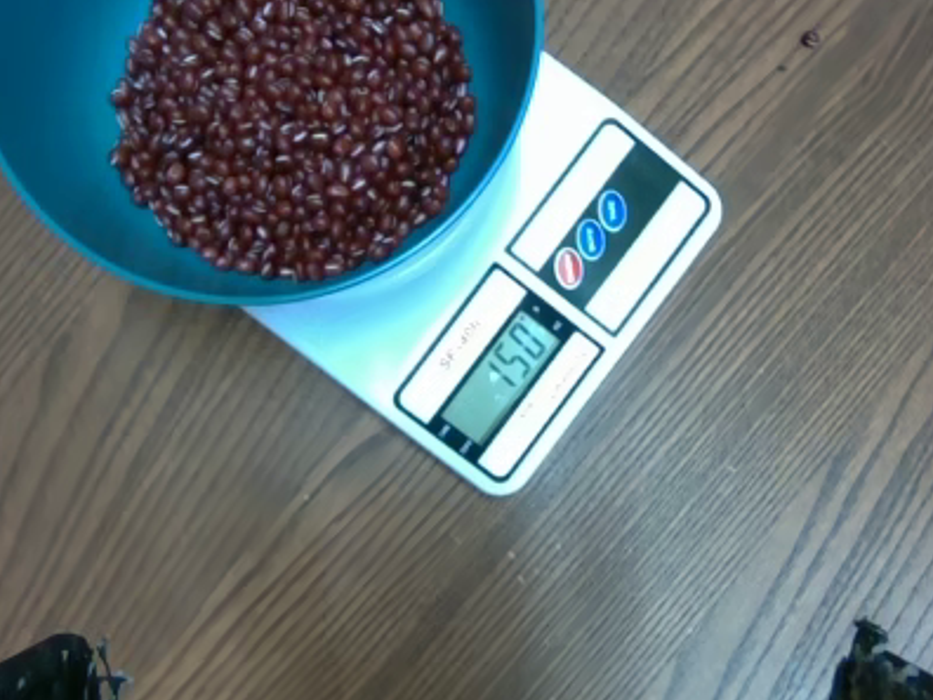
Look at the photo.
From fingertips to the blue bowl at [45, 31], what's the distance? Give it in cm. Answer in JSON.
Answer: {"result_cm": 25.7}
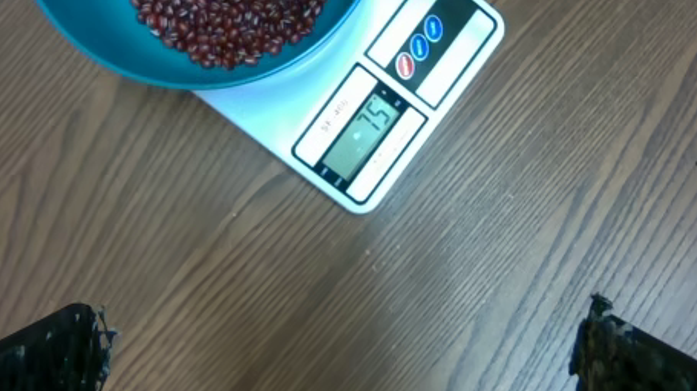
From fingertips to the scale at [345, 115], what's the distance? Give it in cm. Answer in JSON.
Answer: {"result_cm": 21.1}
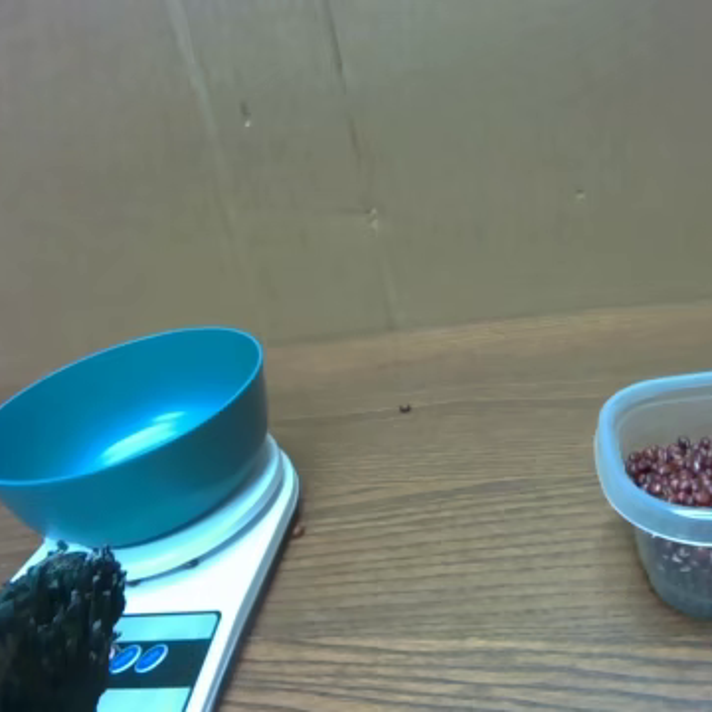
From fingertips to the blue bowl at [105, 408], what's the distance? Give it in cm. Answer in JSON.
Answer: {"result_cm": 41.0}
